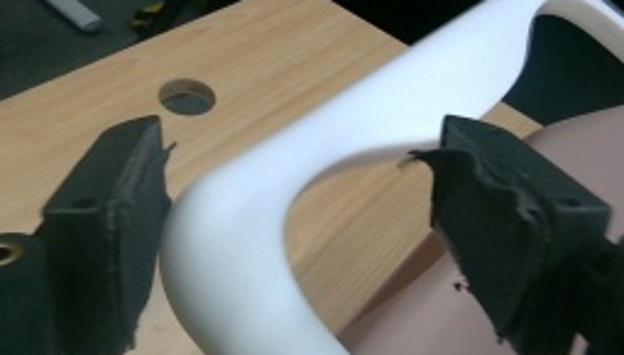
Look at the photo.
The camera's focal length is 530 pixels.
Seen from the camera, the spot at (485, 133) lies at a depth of 10.4 cm.
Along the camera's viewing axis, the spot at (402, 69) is 15.0 cm out.
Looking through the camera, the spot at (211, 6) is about 155.9 cm away.
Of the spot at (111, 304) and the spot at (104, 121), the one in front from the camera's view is the spot at (111, 304).
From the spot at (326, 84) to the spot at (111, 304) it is 45.0 cm.
